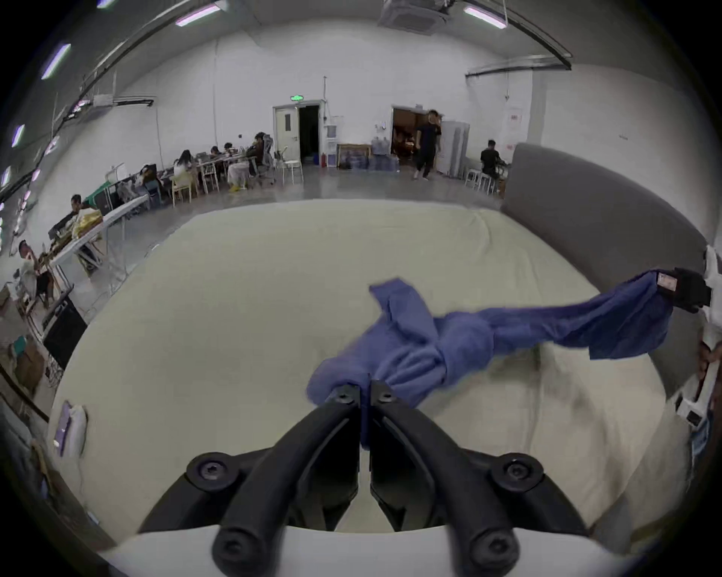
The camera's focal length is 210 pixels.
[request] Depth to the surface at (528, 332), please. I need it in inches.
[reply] About 12.0 in from the camera.
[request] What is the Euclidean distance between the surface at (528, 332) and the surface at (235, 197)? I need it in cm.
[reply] Estimated: 432.9 cm.
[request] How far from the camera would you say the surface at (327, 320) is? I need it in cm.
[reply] It's 42.6 cm away.
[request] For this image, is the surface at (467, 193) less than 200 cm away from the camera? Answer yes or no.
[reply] no
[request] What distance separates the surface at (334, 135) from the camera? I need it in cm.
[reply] That's 511.5 cm.
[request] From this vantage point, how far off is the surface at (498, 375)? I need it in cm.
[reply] Around 32.0 cm.
